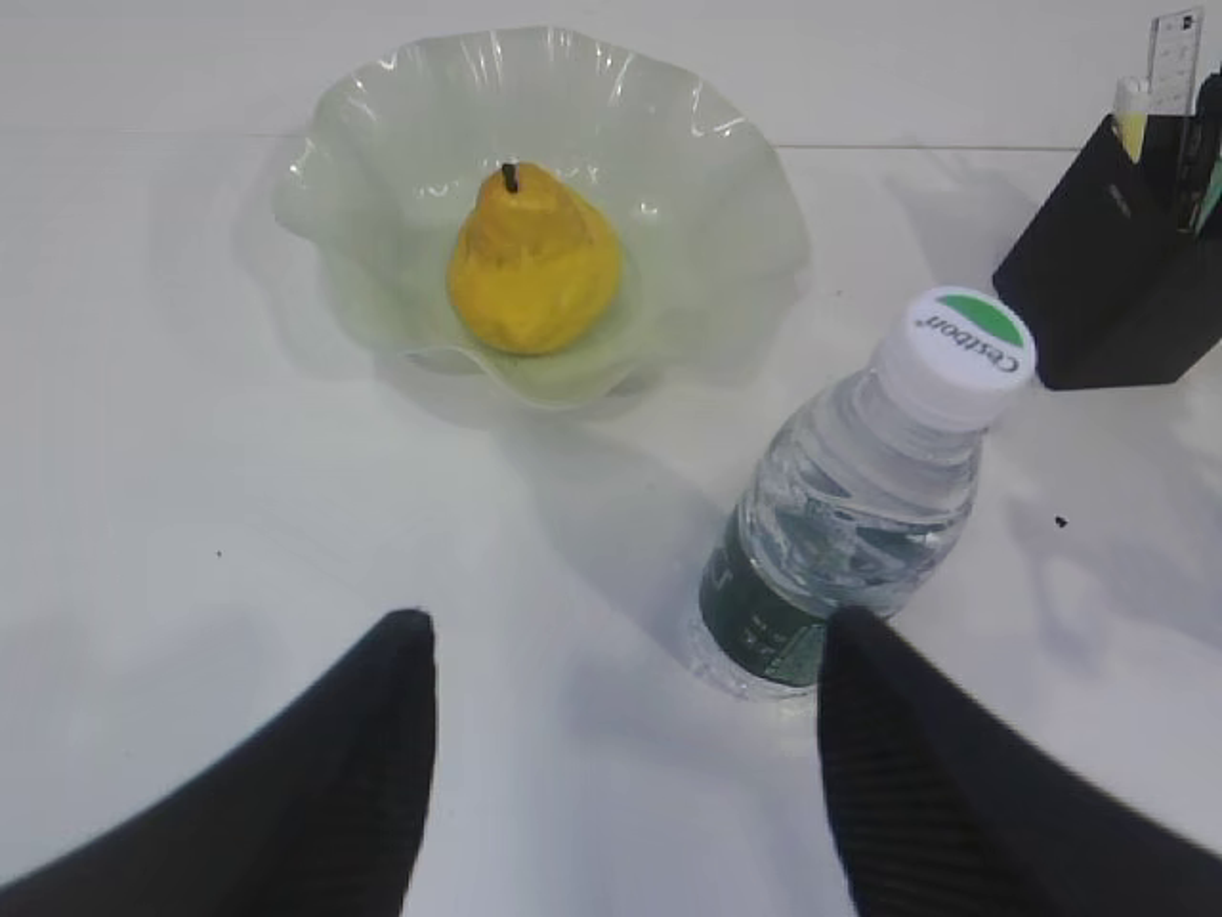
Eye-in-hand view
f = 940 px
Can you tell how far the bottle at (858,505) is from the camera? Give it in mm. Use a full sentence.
From the lens, the bottle at (858,505) is about 243 mm away.
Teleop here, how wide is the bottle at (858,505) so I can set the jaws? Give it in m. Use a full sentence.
The span of the bottle at (858,505) from edge to edge is 0.056 m.
